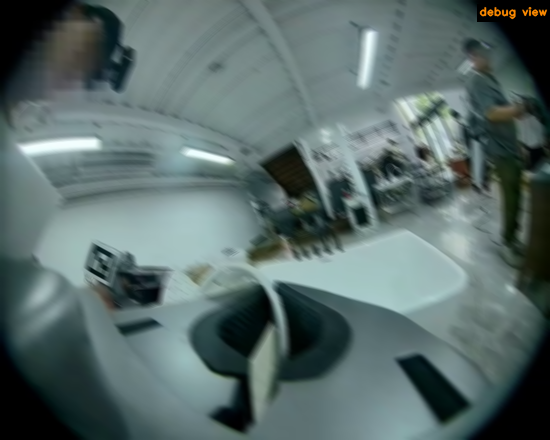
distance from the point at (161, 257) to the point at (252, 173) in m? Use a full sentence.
distance from the point at (161, 257) to the point at (252, 173) is roughly 3.96 m
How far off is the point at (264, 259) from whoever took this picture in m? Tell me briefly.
The scene depth at the point at (264, 259) is 3.65 m.
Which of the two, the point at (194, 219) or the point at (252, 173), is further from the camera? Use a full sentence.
From the camera's viewpoint, the farther of the point at (194, 219) and the point at (252, 173) is the point at (252, 173).
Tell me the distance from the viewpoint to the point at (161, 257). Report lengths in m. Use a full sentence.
Looking through the camera, the point at (161, 257) is about 2.13 m away.
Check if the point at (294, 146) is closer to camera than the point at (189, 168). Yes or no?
no
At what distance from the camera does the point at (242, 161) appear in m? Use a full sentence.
Looking through the camera, the point at (242, 161) is about 3.86 m away.
